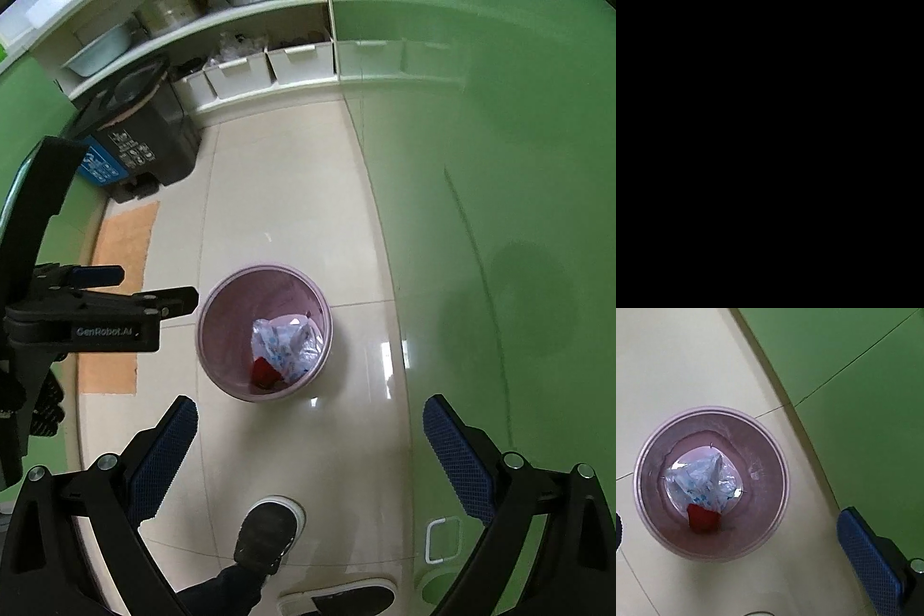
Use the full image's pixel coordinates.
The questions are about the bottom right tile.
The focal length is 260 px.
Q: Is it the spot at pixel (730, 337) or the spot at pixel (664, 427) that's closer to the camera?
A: spot at pixel (664, 427)
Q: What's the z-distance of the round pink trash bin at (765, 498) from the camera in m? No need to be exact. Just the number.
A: 0.42
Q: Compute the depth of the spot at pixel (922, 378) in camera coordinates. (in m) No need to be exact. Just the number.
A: 0.24
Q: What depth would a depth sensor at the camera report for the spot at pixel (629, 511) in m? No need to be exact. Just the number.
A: 0.47
